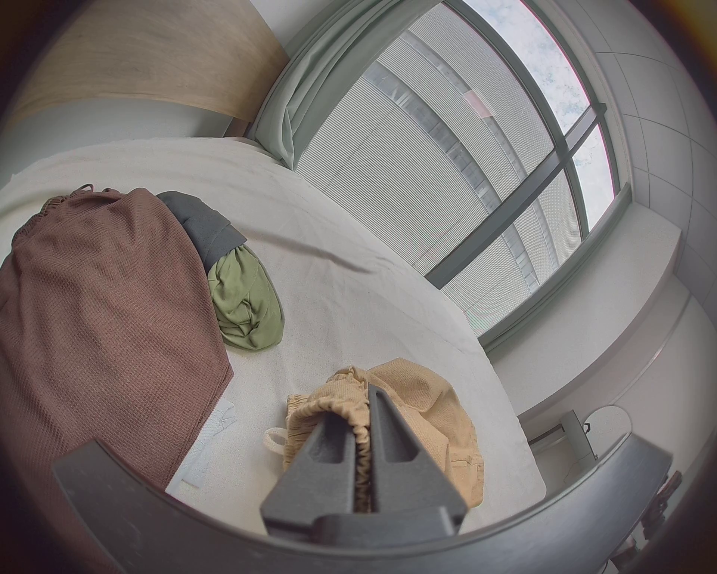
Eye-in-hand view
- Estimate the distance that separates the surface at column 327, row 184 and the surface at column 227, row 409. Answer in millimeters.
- Roughly 1164 millimeters in a straight line.
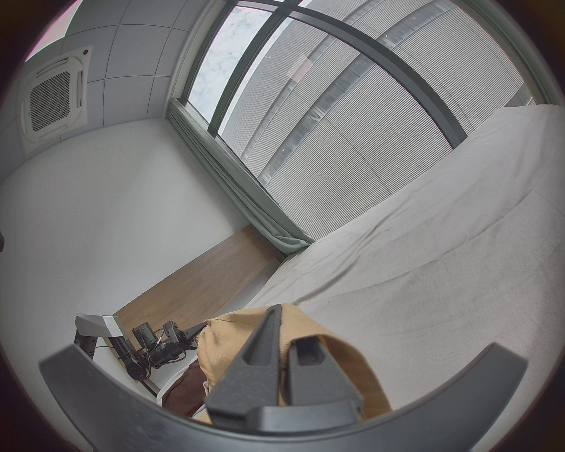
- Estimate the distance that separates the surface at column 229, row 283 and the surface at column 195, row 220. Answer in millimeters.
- Roughly 602 millimeters in a straight line.
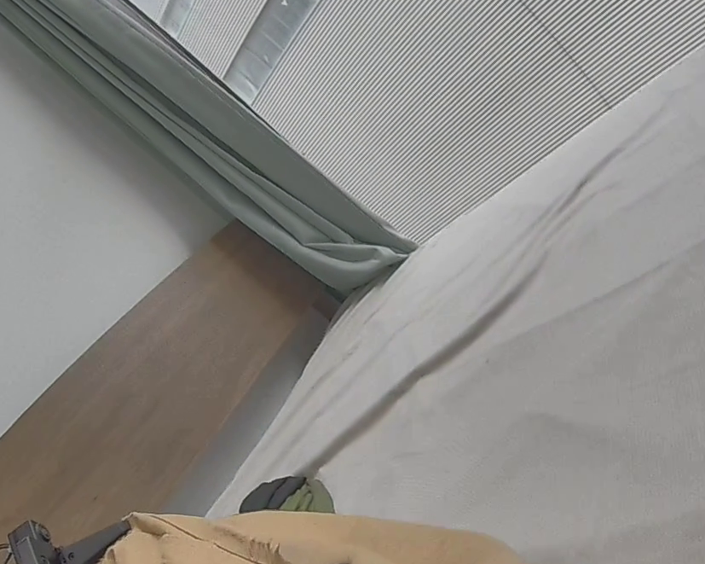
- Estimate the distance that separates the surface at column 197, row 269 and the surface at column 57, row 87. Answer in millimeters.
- Roughly 931 millimeters in a straight line.
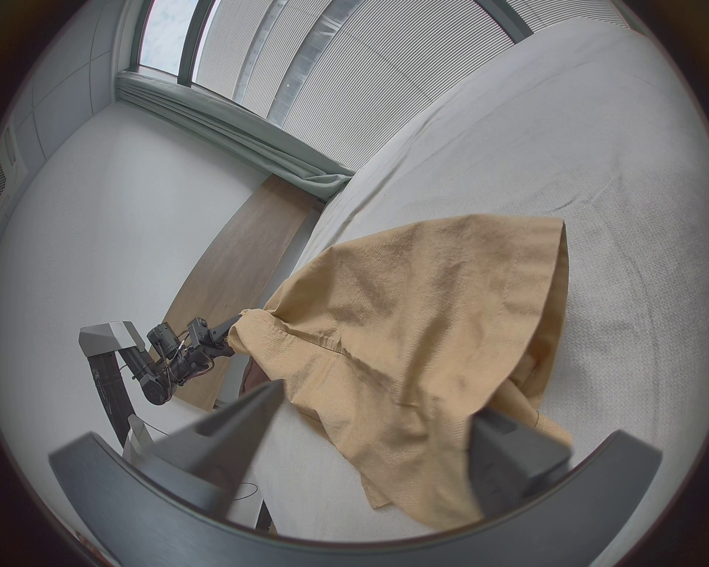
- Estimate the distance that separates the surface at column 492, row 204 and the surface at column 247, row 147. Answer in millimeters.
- Roughly 1463 millimeters in a straight line.
